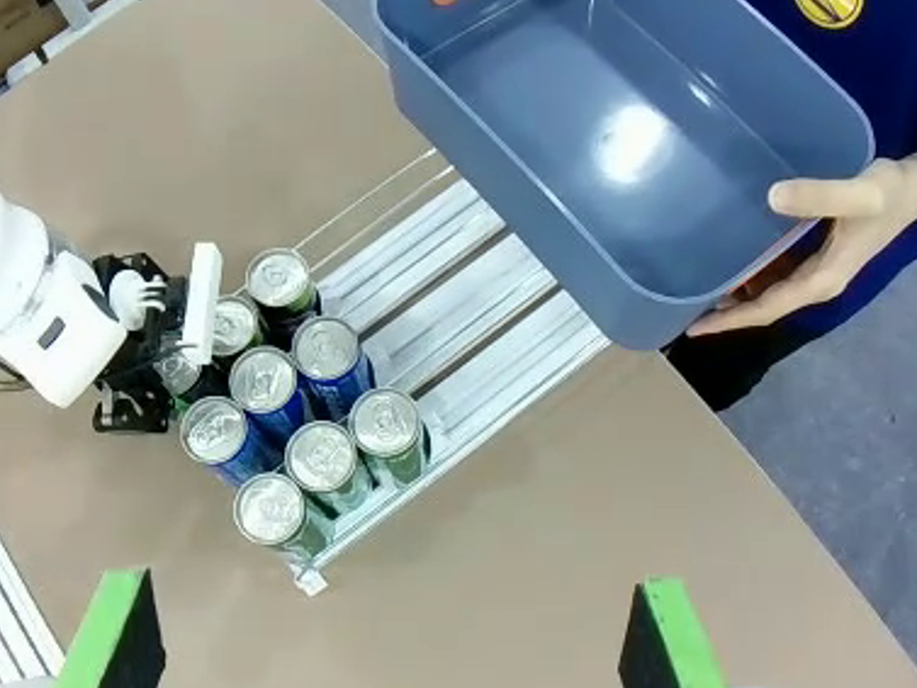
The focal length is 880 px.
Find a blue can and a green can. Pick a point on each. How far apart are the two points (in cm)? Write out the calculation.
Blue can: pixel (334, 365), depth ≈ 64.7 cm
Green can: pixel (387, 426), depth ≈ 62.9 cm
Offset across the image ≈ 5.9 cm
Depth offset = 64.7 − 62.9 = 1.8 cm
Distance = √(offset across the image² + depth offset²) = √(5.9² + 1.8²) = 6.2 cm
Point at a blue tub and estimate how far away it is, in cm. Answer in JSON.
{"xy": [626, 110], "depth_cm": 57.1}
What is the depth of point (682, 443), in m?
0.739
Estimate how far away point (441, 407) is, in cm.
76.8
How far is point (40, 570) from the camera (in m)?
0.767
